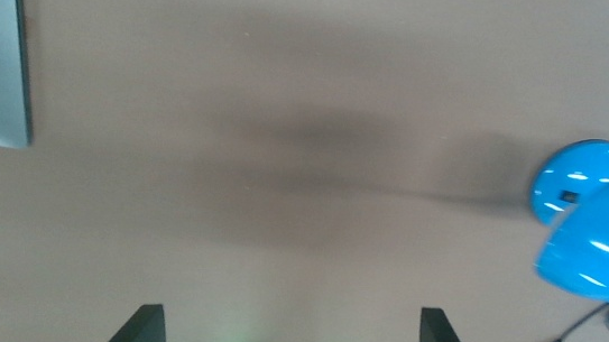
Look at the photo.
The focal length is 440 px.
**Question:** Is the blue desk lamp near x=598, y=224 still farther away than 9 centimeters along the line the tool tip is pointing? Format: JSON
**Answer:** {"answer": true}

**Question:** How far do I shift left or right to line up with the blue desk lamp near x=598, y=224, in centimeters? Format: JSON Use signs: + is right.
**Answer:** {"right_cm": 22.2}

